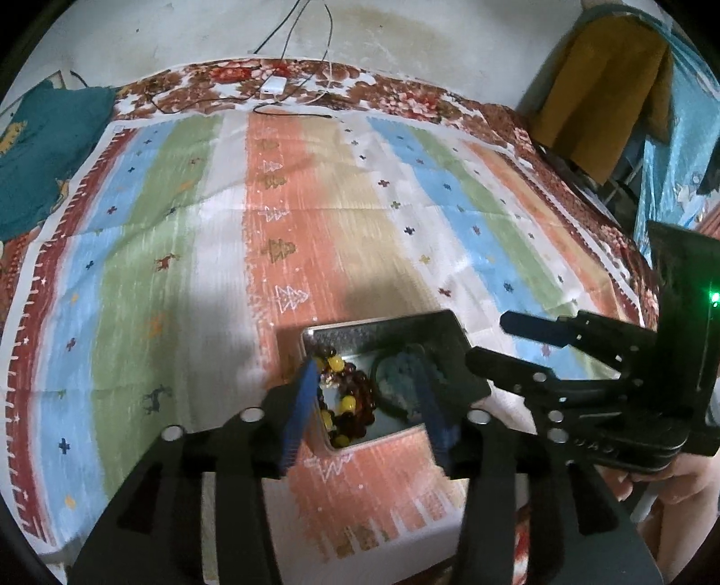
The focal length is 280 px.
Input: Given 0.3 metres, is the spot at pixel (439, 153) nearer the camera than that? Answer in JSON.
Output: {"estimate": false}
Input: The spot at pixel (281, 187) is how far from the camera? Use m. Answer in JSON.
Output: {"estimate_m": 0.373}
Input: I'd like the distance from the camera to the spot at pixel (497, 170). Use m. Answer in JSON.
Output: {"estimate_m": 0.704}
Input: Does the spot at pixel (215, 102) or the spot at pixel (360, 412) sit farther from the camera? Answer in JSON.
Output: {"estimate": "spot at pixel (215, 102)"}
Input: Which is closer to the camera if you compare the spot at pixel (224, 411) and the spot at pixel (564, 377)? Answer in JSON.
Output: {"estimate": "spot at pixel (224, 411)"}
Input: Next, the distance between the spot at pixel (439, 153) and the spot at pixel (360, 412). Use m. Answer in JSON.
Output: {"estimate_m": 0.645}
